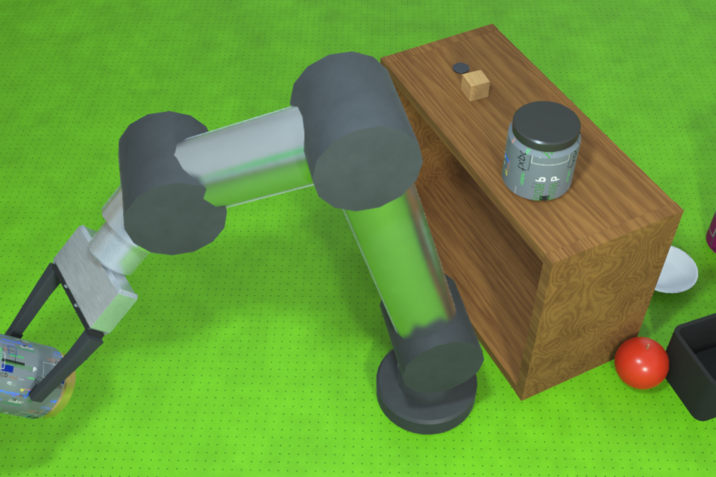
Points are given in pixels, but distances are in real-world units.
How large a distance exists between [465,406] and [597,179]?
13.98 inches

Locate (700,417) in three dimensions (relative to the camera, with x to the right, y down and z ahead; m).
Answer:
(0.475, 0.248, 1.245)

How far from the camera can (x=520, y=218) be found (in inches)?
43.42

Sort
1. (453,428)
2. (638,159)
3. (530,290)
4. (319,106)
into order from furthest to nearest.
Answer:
(638,159)
(530,290)
(453,428)
(319,106)

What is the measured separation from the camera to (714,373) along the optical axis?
4.265 feet

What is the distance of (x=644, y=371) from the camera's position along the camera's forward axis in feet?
4.069

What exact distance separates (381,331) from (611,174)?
16.53 inches

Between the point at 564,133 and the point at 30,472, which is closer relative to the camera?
the point at 564,133

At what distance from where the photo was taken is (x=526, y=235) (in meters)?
1.092

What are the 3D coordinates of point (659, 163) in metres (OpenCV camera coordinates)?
(0.537, -0.134, 1.602)

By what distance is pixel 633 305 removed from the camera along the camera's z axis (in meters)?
1.229

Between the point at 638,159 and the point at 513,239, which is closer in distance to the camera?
the point at 513,239

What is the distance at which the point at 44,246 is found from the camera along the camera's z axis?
148.5 centimetres

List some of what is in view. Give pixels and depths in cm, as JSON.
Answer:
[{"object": "jar", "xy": [27, 373], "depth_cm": 100.8}, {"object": "block", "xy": [475, 85], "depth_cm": 123.5}]

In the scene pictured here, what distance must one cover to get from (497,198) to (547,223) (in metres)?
0.072

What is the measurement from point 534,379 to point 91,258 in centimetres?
61.8

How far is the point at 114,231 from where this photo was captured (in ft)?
3.207

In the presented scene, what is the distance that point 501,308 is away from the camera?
1.366 meters
